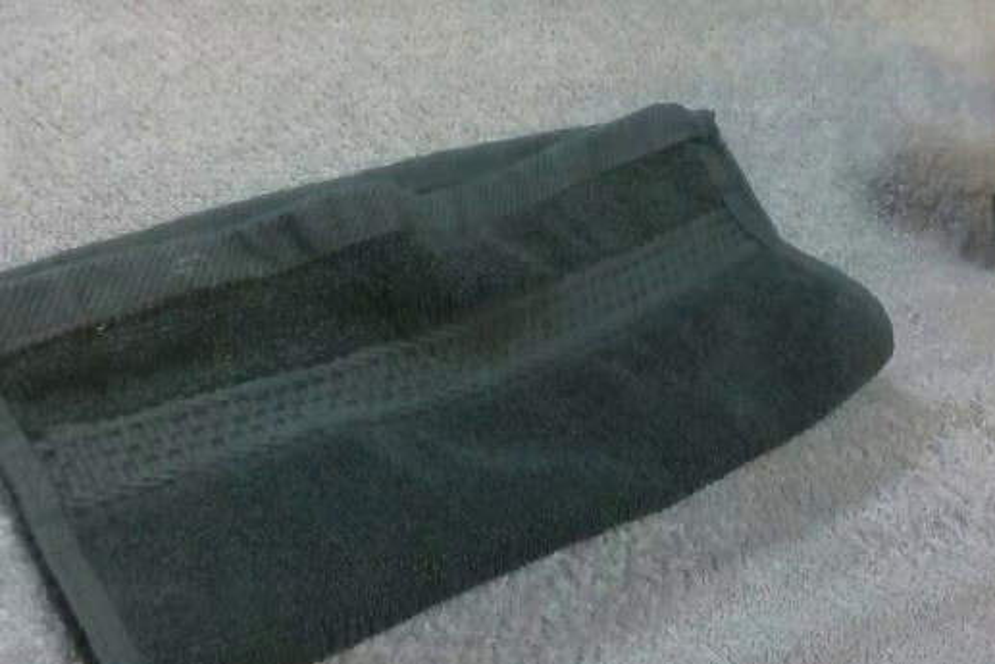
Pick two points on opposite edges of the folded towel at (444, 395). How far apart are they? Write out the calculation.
Real span ≈ 14.4 cm
Endpoints: (352, 177), (517, 569)
Span in the image = √((517 - 352)² + (569 - 177)²) = 425 px
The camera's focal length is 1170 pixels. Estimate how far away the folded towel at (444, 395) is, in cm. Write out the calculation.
Distance from the camera = focal length · real span / span in the image = 1170 · 14.4 / 425 = 39.6 cm
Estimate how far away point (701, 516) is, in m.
0.40
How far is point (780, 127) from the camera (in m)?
0.49
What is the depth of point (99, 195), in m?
0.35
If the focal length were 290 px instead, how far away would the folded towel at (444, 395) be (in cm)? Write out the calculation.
Distance from the camera = focal length · real span / span in the image = 290 · 14.4 / 425 = 9.8 cm
